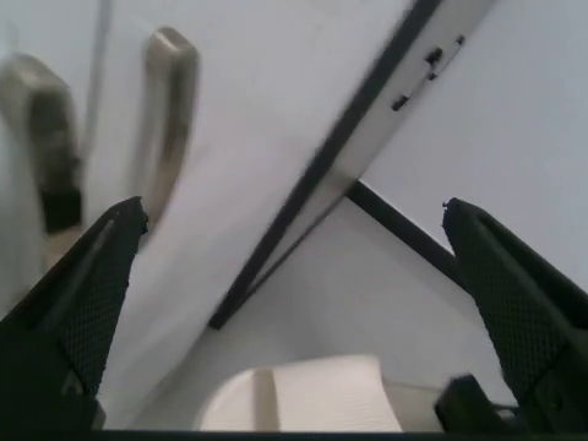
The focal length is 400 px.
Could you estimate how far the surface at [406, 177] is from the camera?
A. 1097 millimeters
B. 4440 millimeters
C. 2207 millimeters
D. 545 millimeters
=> A. 1097 millimeters
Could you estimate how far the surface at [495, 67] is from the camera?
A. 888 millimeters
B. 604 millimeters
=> A. 888 millimeters
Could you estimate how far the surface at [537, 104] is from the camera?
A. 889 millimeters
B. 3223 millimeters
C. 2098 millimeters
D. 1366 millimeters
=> A. 889 millimeters
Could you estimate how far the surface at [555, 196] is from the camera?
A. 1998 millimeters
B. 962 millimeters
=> B. 962 millimeters
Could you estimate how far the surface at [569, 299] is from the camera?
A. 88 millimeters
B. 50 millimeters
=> A. 88 millimeters
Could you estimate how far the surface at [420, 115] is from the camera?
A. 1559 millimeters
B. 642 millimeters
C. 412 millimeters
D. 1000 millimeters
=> D. 1000 millimeters
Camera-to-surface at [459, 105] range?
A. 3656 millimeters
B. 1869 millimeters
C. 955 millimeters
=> C. 955 millimeters
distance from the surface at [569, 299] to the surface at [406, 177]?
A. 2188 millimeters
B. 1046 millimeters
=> B. 1046 millimeters
